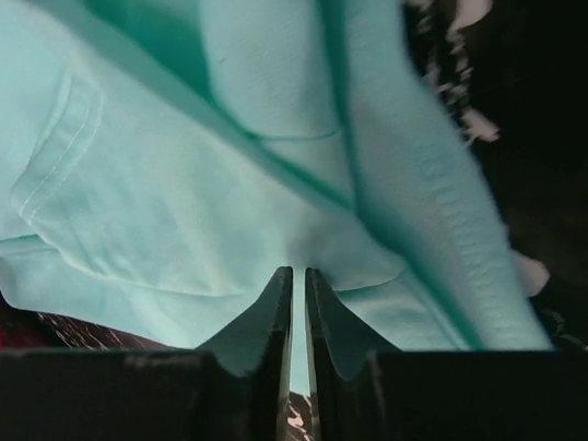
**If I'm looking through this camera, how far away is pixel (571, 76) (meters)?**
0.086

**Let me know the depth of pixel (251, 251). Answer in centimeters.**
15.5

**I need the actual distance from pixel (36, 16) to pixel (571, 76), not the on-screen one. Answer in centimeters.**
13.4

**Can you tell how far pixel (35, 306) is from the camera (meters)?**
0.510

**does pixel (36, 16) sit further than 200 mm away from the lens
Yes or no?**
No.

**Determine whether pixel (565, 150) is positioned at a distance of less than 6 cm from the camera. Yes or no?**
No.

